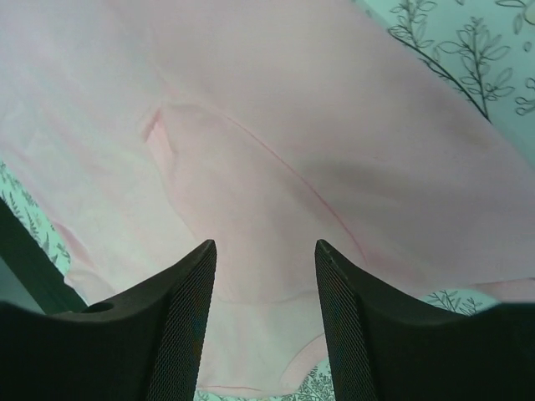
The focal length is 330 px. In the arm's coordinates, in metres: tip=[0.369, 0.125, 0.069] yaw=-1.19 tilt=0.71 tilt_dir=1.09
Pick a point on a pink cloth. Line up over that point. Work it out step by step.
Pink cloth: pixel (266, 129)
Where the gripper would land: (311, 208)
Offset right in the picture ≈ -0.030 m
Offset up in the picture ≈ 0.044 m
Picture right, in the arm's axes = (cos(yaw), sin(yaw)) = (cos(-1.19), sin(-1.19)) = (0.372, -0.928)
Picture up, in the arm's axes = (-sin(yaw), cos(yaw)) = (0.928, 0.372)
Move = offset right × picture right + offset up × picture up = -0.030 × (0.372, -0.928) + 0.044 × (0.928, 0.372) = (0.030, 0.044) m
New position = tip + move = (0.369, 0.125) + (0.030, 0.044) = (0.399, 0.169) m
Distance to move = √(0.030² + 0.044²) = 0.053 m
Lined up before the move (within 0.02 m)? 0.053 ≥ 0.02, so no
